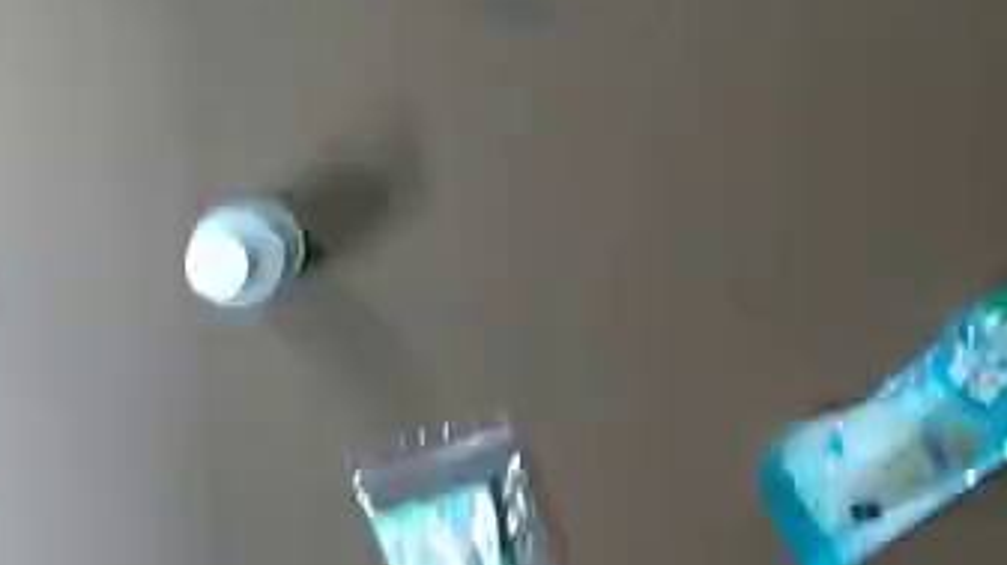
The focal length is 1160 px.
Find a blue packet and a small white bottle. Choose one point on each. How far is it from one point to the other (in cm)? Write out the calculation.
Blue packet: at (936, 437), depth ≈ 58.2 cm
Small white bottle: at (240, 252), depth ≈ 50.6 cm
Gap in the image plane ≈ 35.0 cm
Depth gap = 58.2 − 50.6 = 7.6 cm
Total distance = √(gap in the image plane² + depth gap²) = √(35.0² + 7.6²) = 35.8 cm
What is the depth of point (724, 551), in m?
0.604
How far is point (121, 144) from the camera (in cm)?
60.0
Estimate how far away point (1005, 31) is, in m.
0.569
